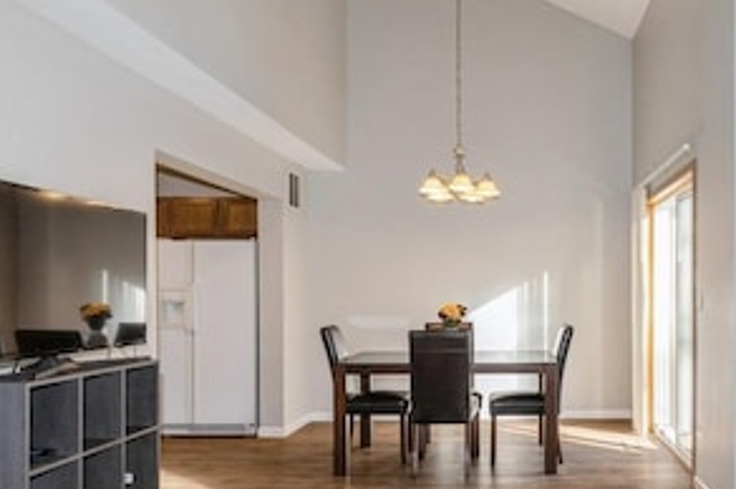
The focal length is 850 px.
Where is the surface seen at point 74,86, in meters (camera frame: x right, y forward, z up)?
(-1.28, 4.16, 0.69)

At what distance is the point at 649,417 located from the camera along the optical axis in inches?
273

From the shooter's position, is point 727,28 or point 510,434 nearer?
point 727,28

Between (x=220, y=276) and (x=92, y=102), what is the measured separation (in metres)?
3.44

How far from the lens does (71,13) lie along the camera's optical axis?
3923 mm

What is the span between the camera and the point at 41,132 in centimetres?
389

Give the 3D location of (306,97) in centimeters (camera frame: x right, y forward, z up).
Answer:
(-44, 682, 112)

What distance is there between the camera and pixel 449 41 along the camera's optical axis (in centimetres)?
815

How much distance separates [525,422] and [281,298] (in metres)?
2.48

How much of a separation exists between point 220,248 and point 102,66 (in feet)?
10.9

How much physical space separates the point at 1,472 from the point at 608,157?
6.13 meters

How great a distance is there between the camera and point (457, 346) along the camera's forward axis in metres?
5.53

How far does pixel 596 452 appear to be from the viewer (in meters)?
6.17

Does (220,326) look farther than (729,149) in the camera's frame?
Yes

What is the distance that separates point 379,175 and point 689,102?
3.59 m

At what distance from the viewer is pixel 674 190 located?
608 cm

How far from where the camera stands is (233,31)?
522 centimetres

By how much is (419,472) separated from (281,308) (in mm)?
2342

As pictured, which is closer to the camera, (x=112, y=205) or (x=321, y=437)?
(x=112, y=205)

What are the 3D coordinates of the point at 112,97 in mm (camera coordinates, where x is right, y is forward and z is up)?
(-1217, 4518, 707)

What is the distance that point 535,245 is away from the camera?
7.89 meters
